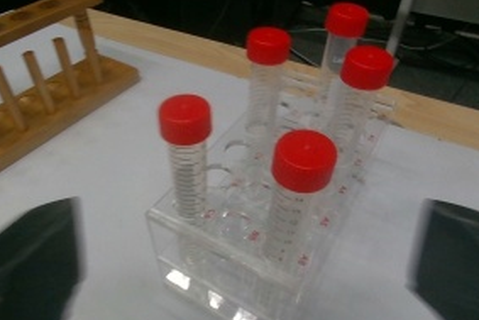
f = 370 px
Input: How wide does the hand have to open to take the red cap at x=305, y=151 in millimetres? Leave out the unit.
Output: 20
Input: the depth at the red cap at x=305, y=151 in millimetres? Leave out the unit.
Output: 121
